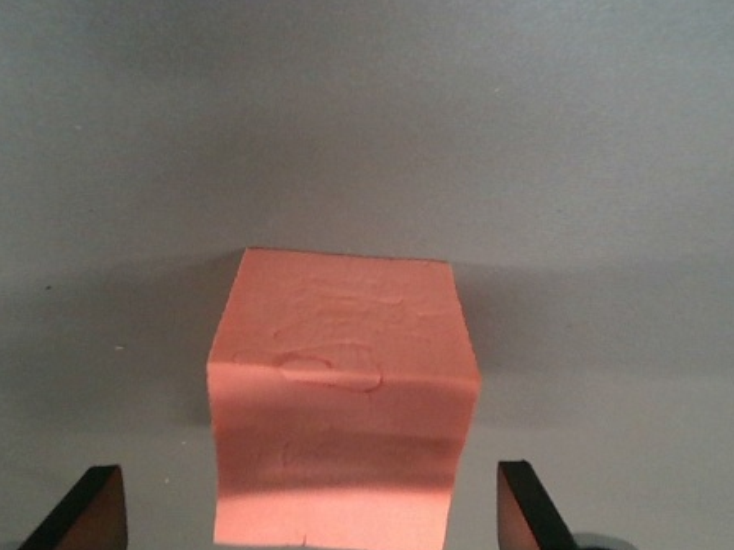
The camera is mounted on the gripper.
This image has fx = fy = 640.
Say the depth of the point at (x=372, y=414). 149 mm
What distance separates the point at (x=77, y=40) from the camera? 164 mm
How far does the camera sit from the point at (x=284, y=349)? 150 mm
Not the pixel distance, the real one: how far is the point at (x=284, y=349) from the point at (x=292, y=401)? 12 mm
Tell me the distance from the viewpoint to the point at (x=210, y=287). 202 mm
